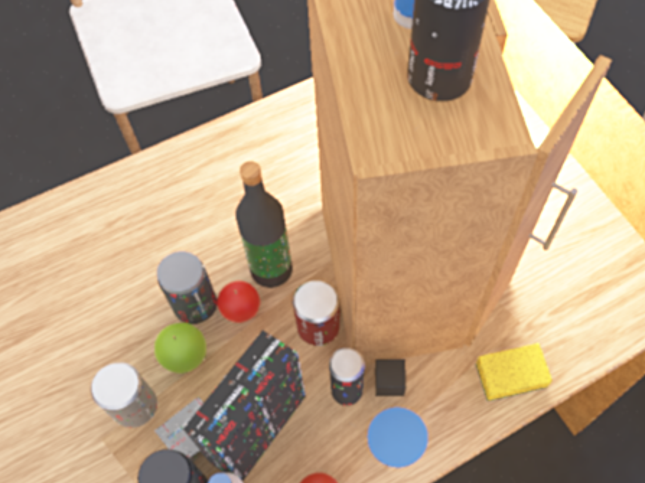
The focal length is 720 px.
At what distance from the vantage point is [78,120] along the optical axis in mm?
2551

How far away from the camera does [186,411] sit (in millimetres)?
1136

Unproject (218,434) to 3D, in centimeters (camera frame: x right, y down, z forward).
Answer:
(-13.6, 25.4, 93.7)

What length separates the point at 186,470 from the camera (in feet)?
3.194

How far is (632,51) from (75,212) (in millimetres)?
2159

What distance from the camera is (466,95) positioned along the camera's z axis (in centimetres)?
76.9

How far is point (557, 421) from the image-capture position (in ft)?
6.445

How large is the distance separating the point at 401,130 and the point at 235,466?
558mm

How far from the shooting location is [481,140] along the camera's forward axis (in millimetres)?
740

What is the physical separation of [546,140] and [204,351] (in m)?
0.669

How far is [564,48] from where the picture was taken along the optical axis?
128.3 cm

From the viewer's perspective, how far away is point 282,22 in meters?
2.757

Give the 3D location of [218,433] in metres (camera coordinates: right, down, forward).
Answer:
(-0.136, 0.253, 0.938)

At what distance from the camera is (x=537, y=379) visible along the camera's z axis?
1.134 m

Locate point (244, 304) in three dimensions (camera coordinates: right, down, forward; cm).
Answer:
(-12.8, 10.6, 119.3)
